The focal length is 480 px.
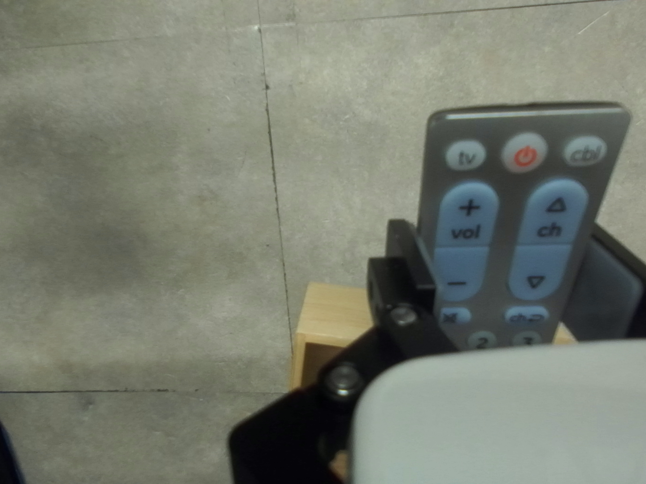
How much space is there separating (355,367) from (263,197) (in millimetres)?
289

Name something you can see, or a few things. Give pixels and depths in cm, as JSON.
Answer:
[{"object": "wooden box", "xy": [332, 309], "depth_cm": 28.2}, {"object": "grey remote", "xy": [509, 238], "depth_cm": 13.5}]

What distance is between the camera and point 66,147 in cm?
38.4

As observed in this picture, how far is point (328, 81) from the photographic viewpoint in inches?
13.69

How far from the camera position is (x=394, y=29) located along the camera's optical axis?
332 millimetres

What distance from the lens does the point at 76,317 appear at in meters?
0.442

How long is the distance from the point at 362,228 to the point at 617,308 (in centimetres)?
26.4

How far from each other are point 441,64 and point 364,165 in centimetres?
8.8

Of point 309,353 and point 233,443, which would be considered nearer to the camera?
point 233,443

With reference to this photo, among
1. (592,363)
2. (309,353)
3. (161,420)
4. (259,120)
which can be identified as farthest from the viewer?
(161,420)

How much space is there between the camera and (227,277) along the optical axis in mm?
412

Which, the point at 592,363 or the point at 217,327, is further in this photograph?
the point at 217,327

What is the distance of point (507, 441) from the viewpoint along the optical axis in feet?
0.222

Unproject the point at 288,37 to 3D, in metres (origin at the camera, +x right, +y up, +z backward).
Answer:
(-0.024, 0.144, -0.340)

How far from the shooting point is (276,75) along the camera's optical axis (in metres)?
0.349

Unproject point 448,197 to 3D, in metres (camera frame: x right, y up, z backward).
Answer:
(0.034, 0.012, -0.130)

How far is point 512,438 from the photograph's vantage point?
0.224ft

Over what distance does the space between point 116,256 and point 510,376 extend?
0.397 m
